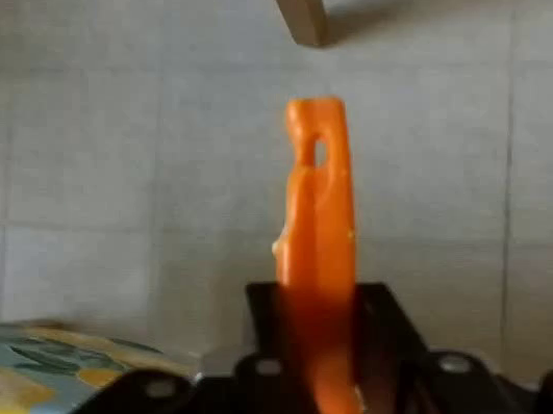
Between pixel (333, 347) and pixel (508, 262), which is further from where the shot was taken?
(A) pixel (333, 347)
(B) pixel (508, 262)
B
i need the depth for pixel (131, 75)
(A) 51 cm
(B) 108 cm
B
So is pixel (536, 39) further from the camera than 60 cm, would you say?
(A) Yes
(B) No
A
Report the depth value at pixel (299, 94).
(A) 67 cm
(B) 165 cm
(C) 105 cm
C
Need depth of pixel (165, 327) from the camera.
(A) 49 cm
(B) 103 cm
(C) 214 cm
B
